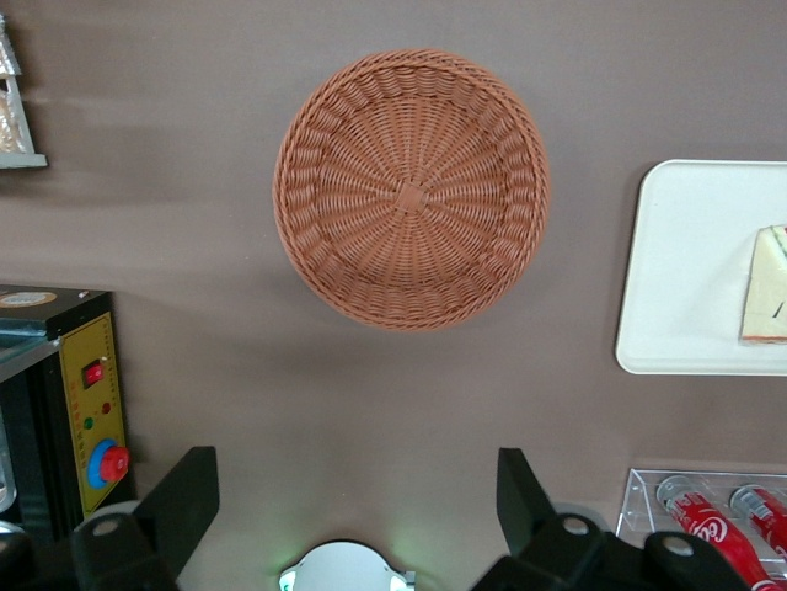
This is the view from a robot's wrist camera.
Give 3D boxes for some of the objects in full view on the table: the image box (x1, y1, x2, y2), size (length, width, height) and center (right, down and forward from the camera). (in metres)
round wicker basket: [273, 49, 550, 331]; [0.283, 0.279, 0.060]; [0.019, -0.107, 0.531] m

